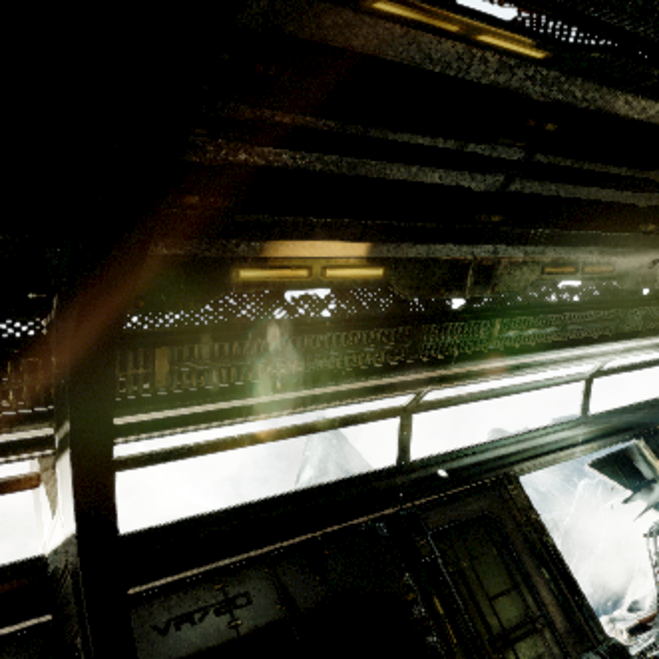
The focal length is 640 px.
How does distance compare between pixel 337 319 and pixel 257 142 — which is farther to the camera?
pixel 337 319

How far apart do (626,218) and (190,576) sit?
555 cm

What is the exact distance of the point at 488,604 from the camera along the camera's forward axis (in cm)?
704

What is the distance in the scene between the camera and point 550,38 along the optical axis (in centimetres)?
397

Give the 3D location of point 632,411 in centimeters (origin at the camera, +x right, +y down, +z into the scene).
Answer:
(494, 135, 1004)

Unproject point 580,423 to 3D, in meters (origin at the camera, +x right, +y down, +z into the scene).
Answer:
(3.75, 1.41, 9.19)

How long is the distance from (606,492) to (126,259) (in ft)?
87.9

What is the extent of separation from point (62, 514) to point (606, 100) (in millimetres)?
4939

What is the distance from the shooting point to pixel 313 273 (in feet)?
16.8

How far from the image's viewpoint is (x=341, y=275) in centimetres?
530

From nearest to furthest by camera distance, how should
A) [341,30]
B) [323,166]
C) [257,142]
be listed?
[341,30] → [257,142] → [323,166]

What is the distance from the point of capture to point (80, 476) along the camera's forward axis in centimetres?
408

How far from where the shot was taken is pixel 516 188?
19.4 ft

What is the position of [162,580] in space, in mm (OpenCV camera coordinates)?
(-1501, 2279, 5614)

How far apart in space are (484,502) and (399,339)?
325cm

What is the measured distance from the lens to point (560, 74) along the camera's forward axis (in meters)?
4.48

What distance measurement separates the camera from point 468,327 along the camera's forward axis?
6442mm

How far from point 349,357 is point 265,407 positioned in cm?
85

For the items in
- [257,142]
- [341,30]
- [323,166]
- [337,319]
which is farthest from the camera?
[337,319]

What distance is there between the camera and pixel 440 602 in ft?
22.2

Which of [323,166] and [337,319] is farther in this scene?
[337,319]

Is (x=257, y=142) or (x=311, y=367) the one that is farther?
(x=311, y=367)

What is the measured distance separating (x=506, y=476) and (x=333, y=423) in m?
3.12
